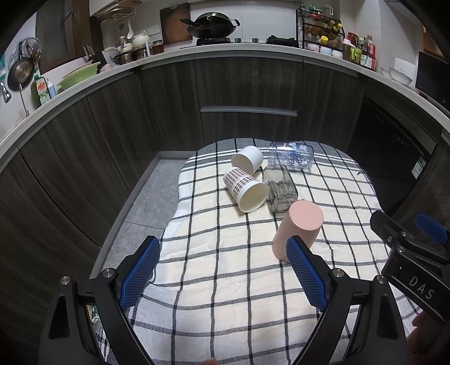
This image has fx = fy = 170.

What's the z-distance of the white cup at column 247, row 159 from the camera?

The white cup at column 247, row 159 sits about 0.41 m away.

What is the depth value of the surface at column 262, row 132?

Roughly 1.04 m from the viewpoint.

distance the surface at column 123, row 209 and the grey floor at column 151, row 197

Looks like 0.22 m.

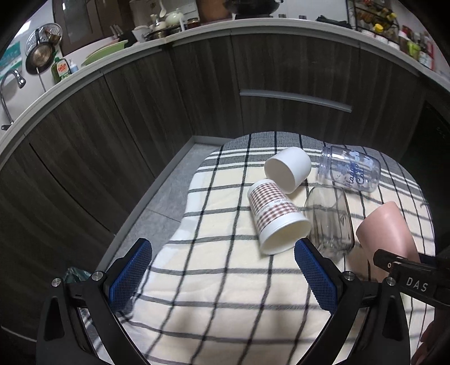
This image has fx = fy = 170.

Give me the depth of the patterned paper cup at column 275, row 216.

It's about 0.20 m away.

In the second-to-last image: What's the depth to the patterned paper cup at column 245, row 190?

0.33 m.

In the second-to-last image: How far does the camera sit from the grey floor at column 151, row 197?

Roughly 1.09 m.

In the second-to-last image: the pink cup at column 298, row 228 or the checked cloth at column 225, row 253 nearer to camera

Pretty sure it's the pink cup.

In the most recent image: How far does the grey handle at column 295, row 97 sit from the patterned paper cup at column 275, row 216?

Just about 0.77 m.

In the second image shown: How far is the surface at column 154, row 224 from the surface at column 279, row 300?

roughly 0.83 m

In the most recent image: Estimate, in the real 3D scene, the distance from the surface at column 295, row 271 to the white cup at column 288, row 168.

It comes to 0.15 m.

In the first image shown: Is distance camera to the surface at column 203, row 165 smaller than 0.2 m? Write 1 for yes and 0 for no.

0

